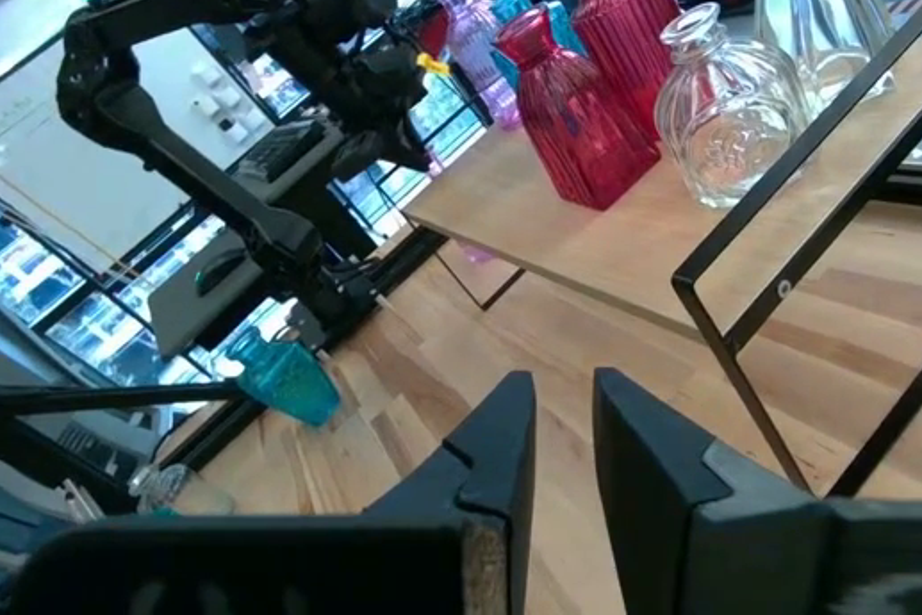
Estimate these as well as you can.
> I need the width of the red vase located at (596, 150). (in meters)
0.052 m
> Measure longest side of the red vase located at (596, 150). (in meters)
0.113 m
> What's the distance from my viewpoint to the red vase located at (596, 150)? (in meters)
0.332 m
